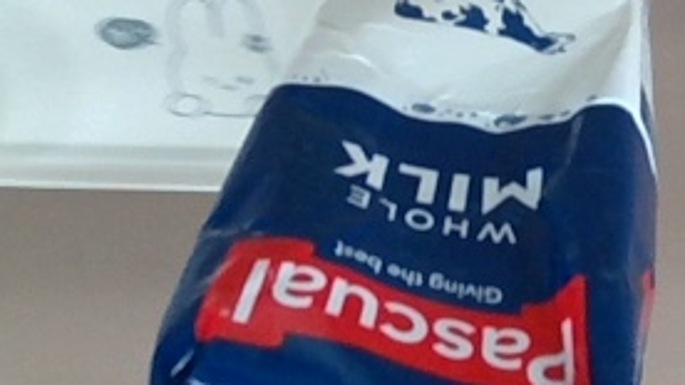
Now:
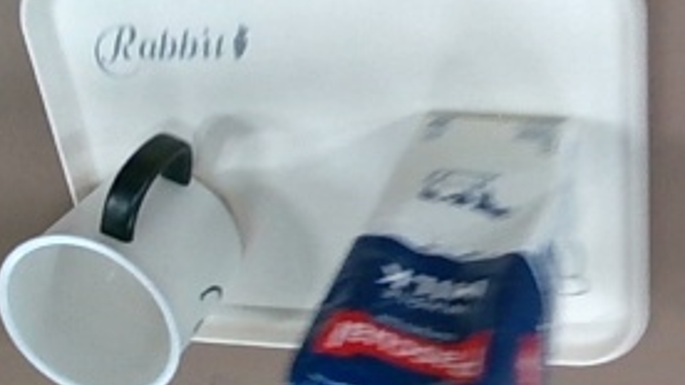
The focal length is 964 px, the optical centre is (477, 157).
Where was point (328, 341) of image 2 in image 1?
moved
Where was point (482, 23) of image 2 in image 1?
out of view
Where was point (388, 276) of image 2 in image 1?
moved
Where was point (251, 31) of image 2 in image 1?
out of view
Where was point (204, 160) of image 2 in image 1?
out of view
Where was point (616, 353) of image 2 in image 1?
hidden
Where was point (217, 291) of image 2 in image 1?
out of view
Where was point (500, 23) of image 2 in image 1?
out of view
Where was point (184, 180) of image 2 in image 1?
out of view
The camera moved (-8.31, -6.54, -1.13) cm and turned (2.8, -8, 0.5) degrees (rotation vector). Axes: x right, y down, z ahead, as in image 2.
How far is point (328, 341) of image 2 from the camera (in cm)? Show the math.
In image 1: it moved, so can't triangulate
Depth: about 31.1 cm
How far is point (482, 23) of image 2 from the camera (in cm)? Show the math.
In image 1: out of view, so can't triangulate
Depth: about 43.9 cm
